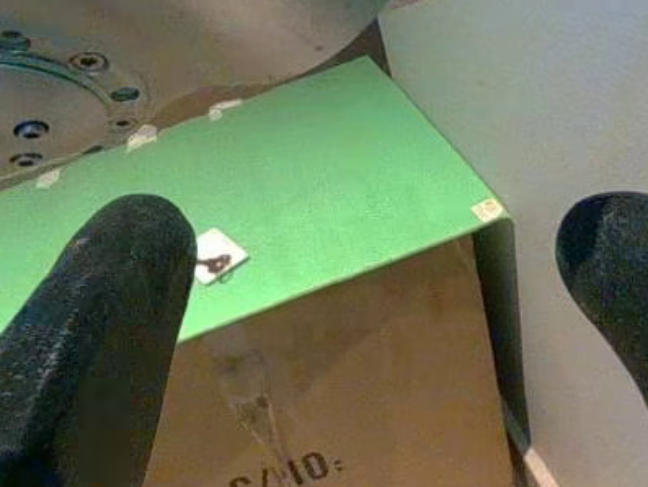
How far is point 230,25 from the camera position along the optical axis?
0.083 meters

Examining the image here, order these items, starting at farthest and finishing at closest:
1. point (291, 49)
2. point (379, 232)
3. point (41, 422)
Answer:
point (379, 232) → point (291, 49) → point (41, 422)

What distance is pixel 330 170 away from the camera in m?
0.710

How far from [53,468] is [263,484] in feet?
2.362

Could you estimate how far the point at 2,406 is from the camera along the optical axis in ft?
0.205

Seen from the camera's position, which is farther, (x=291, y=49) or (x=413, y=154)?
(x=413, y=154)

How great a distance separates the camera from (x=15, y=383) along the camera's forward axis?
6.4 cm

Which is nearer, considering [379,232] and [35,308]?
[35,308]

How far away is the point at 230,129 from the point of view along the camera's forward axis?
86.3 cm

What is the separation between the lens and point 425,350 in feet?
2.155

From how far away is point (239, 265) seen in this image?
63.0 centimetres

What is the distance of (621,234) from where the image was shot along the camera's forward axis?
3.52 inches

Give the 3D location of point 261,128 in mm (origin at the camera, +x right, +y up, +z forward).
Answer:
(-80, 150, 842)

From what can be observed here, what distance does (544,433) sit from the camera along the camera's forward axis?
75.6cm

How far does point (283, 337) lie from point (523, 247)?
0.754 feet

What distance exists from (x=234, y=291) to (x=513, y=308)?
0.282 m

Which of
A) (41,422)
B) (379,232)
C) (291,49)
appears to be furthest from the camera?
(379,232)

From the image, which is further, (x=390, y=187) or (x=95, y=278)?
(x=390, y=187)

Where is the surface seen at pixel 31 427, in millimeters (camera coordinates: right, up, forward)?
(-26, -16, 61)

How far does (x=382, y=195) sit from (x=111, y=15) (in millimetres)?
573

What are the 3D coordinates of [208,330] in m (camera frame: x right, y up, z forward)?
(-0.101, -0.074, 0.587)

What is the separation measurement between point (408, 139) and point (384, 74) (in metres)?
0.183

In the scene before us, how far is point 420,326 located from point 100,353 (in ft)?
1.899
